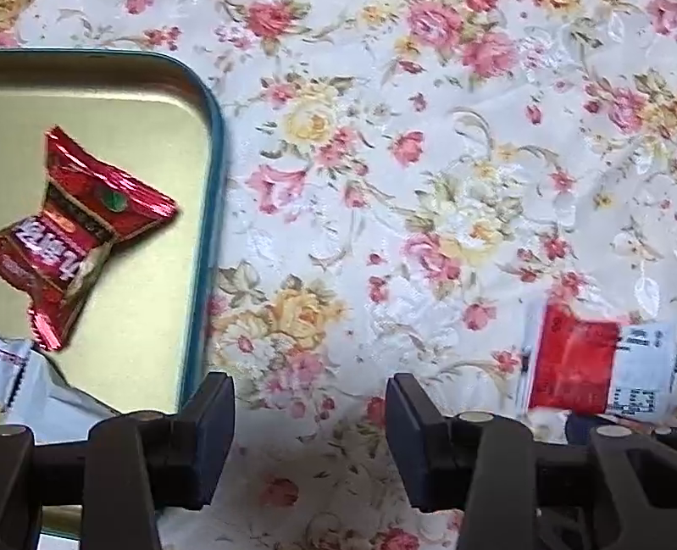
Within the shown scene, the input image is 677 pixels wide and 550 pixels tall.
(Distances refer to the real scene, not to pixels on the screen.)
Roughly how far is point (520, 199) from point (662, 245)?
0.245ft

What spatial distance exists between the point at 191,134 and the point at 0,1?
0.132 m

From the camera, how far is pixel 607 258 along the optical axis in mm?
272

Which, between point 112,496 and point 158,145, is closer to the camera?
point 112,496

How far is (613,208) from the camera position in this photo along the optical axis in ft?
0.909

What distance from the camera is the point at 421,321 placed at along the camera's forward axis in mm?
268

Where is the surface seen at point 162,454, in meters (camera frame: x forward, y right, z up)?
(0.099, -0.029, -0.030)

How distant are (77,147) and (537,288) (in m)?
0.210

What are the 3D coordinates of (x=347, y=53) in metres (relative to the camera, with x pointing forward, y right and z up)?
(0.284, 0.005, 0.103)

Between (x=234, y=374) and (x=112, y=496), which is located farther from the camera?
(x=234, y=374)

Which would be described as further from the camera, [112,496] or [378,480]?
[378,480]

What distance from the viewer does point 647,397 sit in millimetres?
260

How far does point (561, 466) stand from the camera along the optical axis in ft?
0.308

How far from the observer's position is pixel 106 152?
0.891 ft

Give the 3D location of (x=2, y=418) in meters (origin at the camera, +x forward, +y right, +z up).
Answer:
(0.254, -0.152, -0.067)

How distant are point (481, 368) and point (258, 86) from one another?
6.35 inches

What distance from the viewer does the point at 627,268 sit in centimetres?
27.2

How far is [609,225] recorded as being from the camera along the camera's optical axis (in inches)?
10.85

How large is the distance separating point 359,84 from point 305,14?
0.046m

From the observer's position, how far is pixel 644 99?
286mm

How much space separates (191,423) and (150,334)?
0.543 feet
